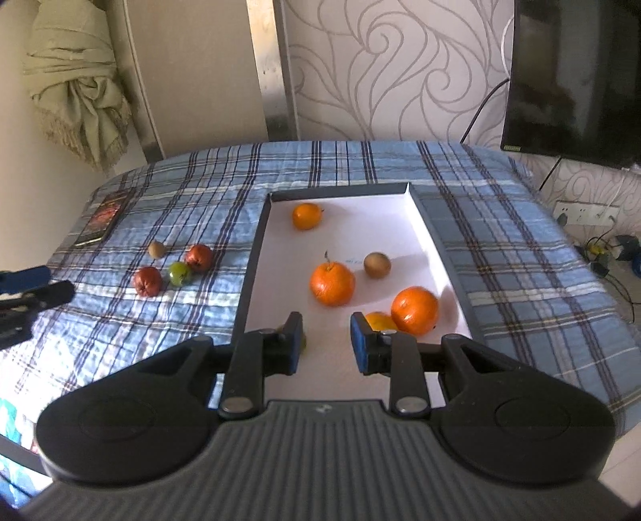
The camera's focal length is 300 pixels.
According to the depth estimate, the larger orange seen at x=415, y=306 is twenty-two centimetres from the camera.
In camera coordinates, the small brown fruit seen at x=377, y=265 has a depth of twenty-eight centimetres.
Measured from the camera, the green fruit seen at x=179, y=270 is thirty centimetres away.
